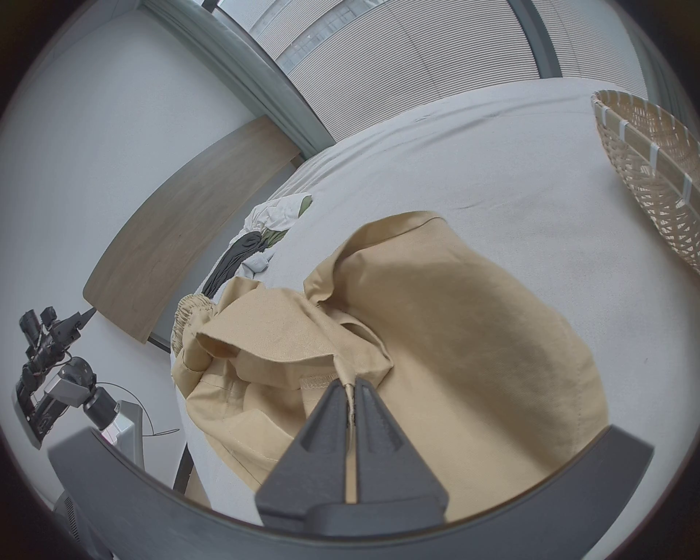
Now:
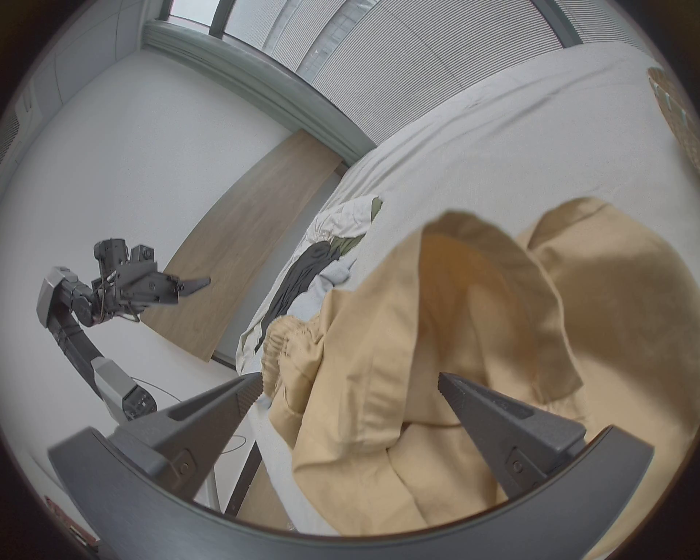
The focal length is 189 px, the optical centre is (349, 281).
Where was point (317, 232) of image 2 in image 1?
[253, 222]
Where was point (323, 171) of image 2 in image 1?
[278, 161]
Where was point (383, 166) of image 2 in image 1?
[328, 166]
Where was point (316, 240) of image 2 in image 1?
[250, 230]
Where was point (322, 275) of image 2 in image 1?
[244, 263]
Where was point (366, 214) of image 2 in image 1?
[295, 211]
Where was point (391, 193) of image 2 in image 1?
[321, 193]
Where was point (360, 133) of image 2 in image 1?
[322, 129]
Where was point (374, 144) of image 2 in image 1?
[333, 142]
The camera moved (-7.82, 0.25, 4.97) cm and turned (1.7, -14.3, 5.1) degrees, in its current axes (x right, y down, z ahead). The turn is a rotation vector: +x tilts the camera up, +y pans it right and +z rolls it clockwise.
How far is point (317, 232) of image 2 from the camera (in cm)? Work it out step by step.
Match in image 1: (253, 222)
Lens distortion: too large to triangulate
Depth ≈ 57.6 cm
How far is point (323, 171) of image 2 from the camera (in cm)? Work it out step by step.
Match in image 1: (278, 161)
Lens distortion: too large to triangulate
Depth ≈ 114.6 cm
